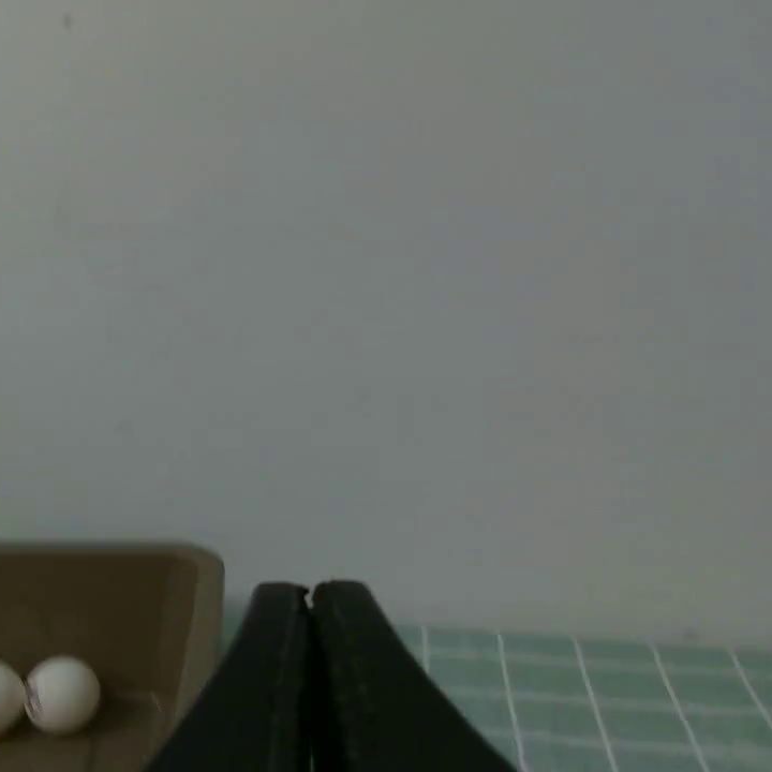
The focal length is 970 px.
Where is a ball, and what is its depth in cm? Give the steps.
Location: (61, 682)
Opposite edges: (27, 695), (100, 695)
Size in the image = 100 - 27 = 73 px
True size ~ 3.9 cm
Depth = focal length * true size / size in the image = 970 * 3.9 / 73 = 51.8 cm
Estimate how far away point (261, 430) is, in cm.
60.7
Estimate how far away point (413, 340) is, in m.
0.570
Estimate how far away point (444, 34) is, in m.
0.486
